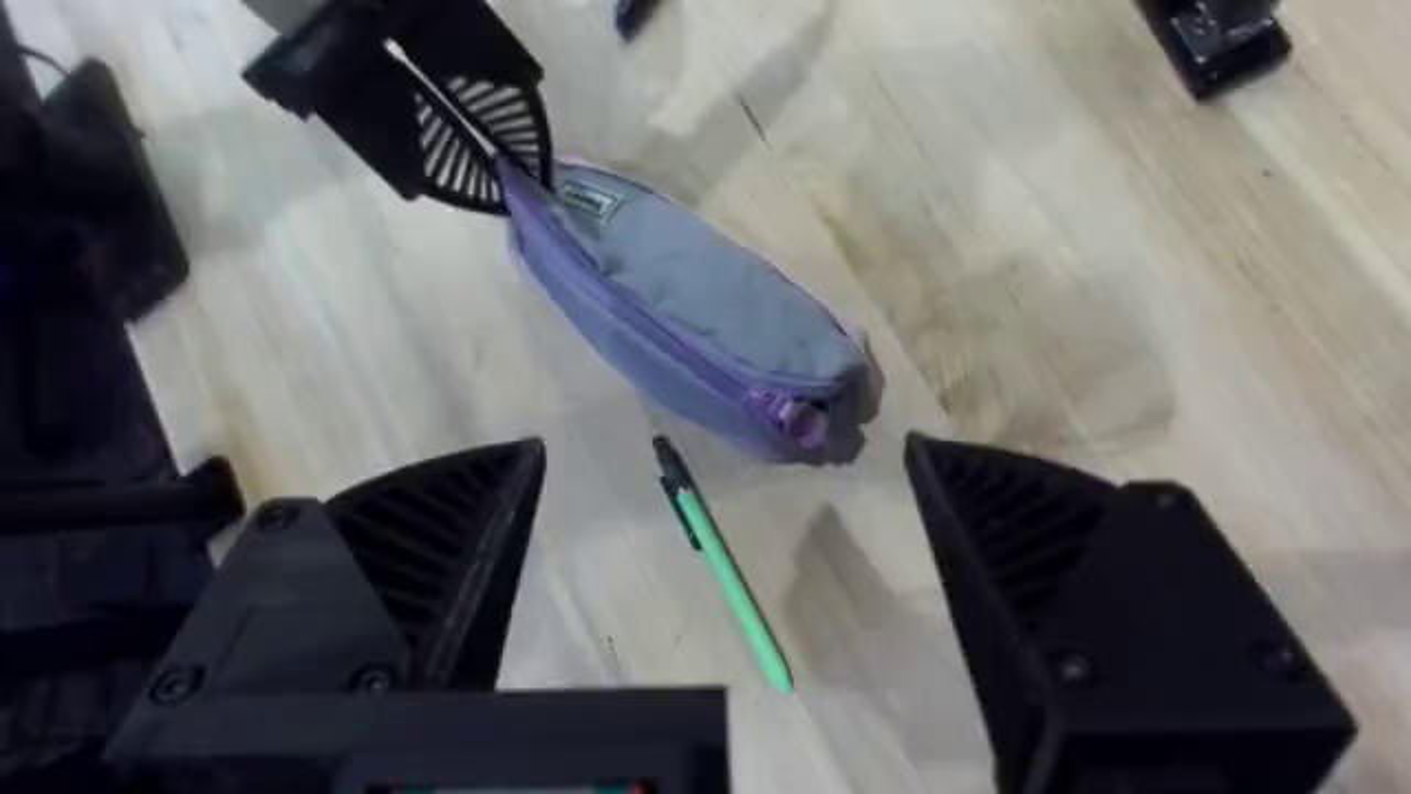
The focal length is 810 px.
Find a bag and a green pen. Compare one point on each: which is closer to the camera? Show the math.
Bag: at (722, 340), depth ≈ 34.4 cm
Green pen: at (677, 486), depth ≈ 42.9 cm
Comparison: 34.4 < 42.9
Closer to the camera: bag
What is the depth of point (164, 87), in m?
0.590
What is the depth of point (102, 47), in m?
0.615
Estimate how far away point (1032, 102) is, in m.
0.399
